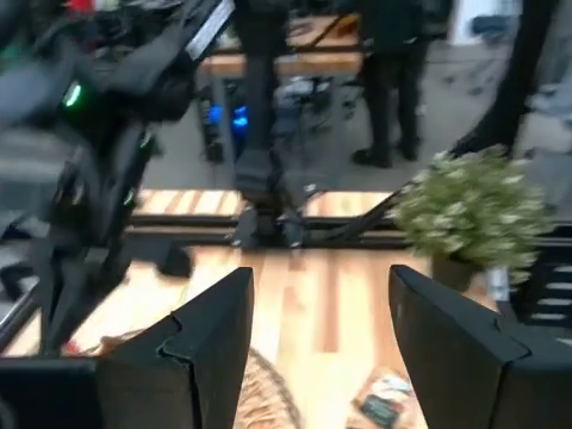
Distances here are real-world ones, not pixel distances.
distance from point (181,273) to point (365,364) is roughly 12.2 inches
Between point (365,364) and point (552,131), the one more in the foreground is point (365,364).
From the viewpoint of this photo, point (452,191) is 19.2 inches away.
